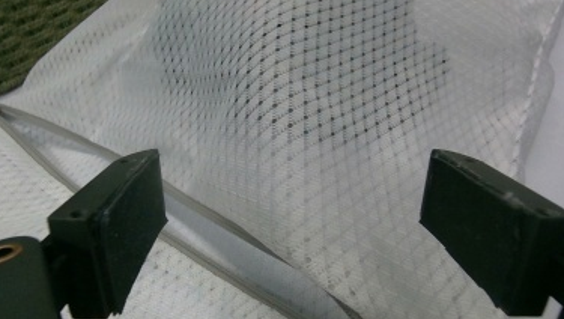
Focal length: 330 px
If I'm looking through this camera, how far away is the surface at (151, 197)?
about 89 mm
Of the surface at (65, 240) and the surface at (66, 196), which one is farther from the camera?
the surface at (66, 196)
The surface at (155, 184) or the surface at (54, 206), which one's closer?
the surface at (155, 184)
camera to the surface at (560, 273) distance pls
about 66 mm
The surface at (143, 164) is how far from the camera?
about 86 mm
